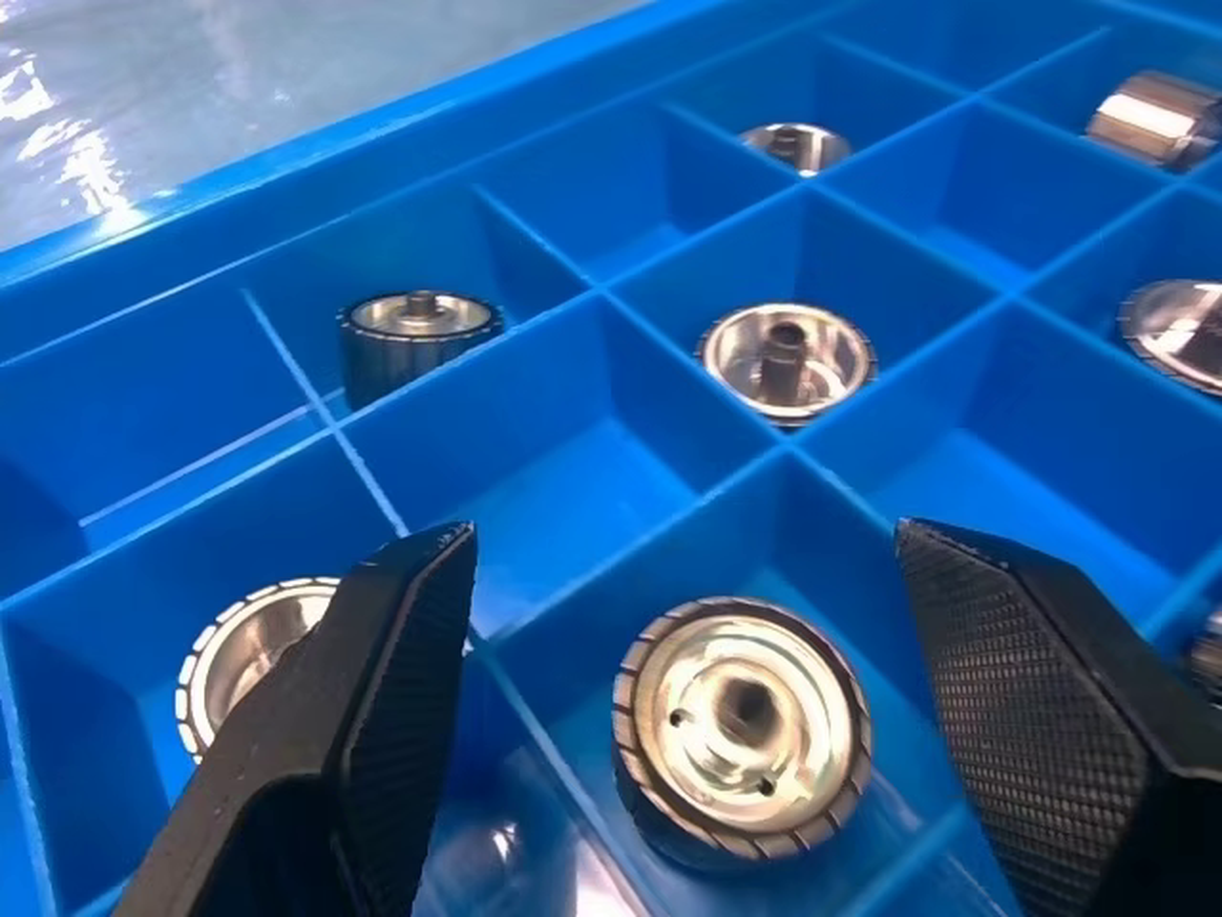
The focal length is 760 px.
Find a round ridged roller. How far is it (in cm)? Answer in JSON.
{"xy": [396, 339], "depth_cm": 15.9}
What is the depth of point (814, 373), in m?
0.165
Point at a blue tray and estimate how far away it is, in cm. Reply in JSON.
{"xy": [188, 463], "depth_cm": 17.2}
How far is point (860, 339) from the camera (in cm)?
16.6
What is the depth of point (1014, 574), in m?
0.079
